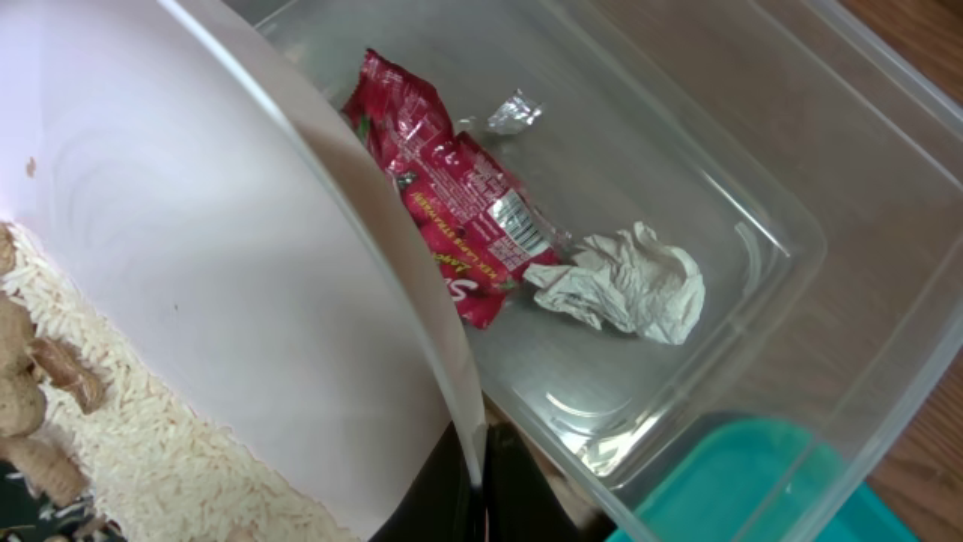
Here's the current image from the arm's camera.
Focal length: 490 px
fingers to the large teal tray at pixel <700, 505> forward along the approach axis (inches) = 3.4
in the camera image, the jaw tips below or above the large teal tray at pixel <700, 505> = above
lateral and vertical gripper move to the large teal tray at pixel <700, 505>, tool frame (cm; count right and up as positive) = (10.3, -12.7)
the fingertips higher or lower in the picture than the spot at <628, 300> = lower
